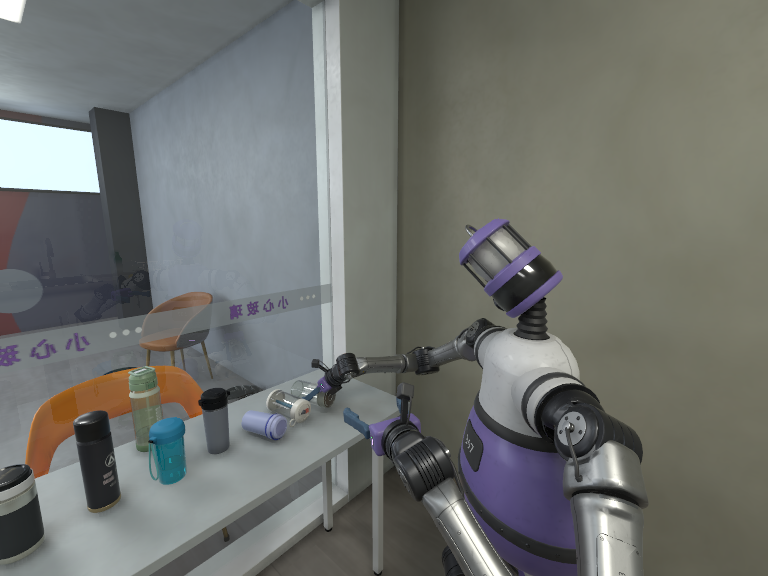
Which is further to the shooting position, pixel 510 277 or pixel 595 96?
pixel 595 96

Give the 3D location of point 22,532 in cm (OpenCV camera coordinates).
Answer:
(-71.8, 48.6, 70.5)

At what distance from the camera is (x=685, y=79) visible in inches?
41.11

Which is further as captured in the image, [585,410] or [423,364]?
[423,364]

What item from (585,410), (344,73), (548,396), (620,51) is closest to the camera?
(585,410)

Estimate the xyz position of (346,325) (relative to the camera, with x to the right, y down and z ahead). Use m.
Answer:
(-0.174, 0.174, 1.650)

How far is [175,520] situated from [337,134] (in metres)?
1.397

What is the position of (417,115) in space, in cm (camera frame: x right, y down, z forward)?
(15.7, -80.9, 166.3)

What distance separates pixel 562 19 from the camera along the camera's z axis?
4.027 feet

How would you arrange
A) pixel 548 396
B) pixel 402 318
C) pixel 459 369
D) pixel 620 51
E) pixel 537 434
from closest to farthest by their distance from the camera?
pixel 548 396 < pixel 537 434 < pixel 620 51 < pixel 459 369 < pixel 402 318

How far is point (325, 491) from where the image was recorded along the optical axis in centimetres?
160.6

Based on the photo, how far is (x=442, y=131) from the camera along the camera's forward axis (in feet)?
5.215

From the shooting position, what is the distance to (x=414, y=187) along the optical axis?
1.731 m

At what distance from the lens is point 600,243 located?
124.5 centimetres

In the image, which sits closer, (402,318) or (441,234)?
(441,234)

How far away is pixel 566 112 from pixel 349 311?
116.0 cm

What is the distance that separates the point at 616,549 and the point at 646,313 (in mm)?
970

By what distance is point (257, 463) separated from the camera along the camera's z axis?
0.994 meters

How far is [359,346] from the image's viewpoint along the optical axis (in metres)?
1.735

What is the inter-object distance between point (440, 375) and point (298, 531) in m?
0.952

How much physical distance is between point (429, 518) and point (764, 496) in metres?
1.233

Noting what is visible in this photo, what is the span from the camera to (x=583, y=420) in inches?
21.83

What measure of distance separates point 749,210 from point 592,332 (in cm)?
55.3
